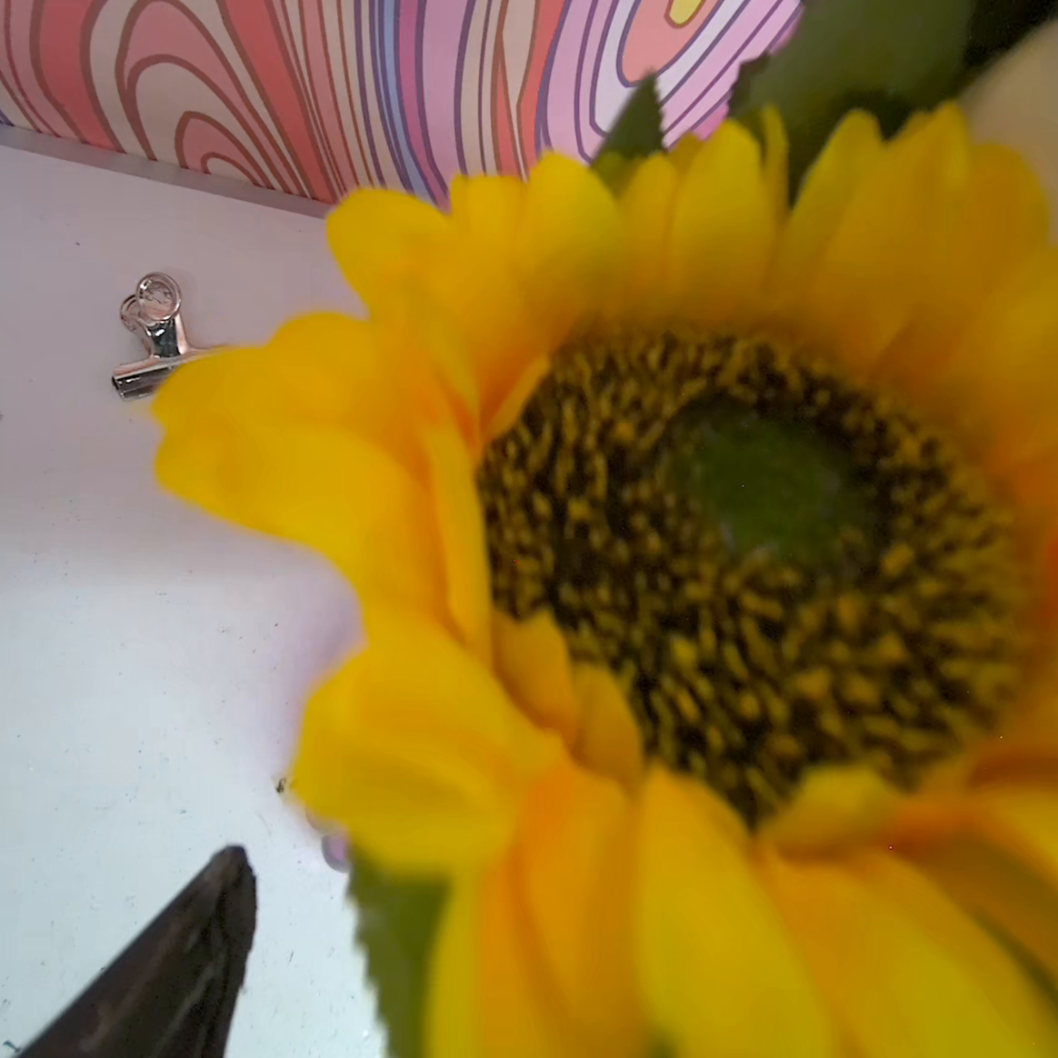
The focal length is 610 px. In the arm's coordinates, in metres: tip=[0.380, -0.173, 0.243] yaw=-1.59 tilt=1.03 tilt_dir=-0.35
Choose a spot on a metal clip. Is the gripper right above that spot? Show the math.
Metal clip: at (151, 315)
Where the gripper would land: (244, 878)
Gap right in the picture ≈ -0.097 m
Gap up in the picture ≈ 0.254 m
Picture right, in the arm's axes = (cos(yaw), sin(yaw)) = (cos(-1.59), sin(-1.59)) = (-0.019, -1.000)
Picture up, in the arm's axes = (-sin(yaw), cos(yaw)) = (1.000, -0.019)
Move = gap right × picture right + gap up × picture up = -0.097 × (-0.019, -1.000) + 0.254 × (1.000, -0.019) = (0.256, 0.092) m
Target = tip + move = (0.380, -0.173) + (0.256, 0.092) = (0.636, -0.081) m
Distance to move = √(0.256² + 0.092²) = 0.272 m
Lined up (within 0.02 m)? 0.272 ≥ 0.02, so no
